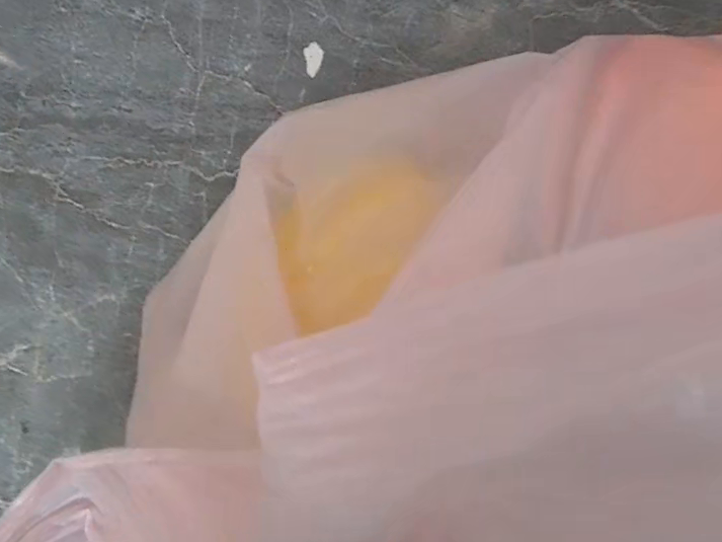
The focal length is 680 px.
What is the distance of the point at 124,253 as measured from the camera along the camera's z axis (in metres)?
0.205

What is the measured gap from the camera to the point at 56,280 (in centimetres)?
20.3

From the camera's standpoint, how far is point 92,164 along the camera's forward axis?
205mm

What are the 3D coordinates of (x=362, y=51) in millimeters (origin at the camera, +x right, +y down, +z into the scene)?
(0, -67, 212)

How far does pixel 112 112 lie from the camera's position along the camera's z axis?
0.206 m

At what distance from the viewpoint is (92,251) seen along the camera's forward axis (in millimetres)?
204

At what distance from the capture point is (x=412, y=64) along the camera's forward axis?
21.3 centimetres

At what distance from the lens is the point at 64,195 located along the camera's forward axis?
20.4 cm

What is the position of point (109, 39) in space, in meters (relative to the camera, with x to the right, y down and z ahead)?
(-0.080, -0.070, 0.207)

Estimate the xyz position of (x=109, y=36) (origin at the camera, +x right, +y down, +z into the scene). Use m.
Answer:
(-0.080, -0.070, 0.207)

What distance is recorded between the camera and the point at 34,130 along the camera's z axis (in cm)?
20.4

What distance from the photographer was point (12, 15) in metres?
0.205
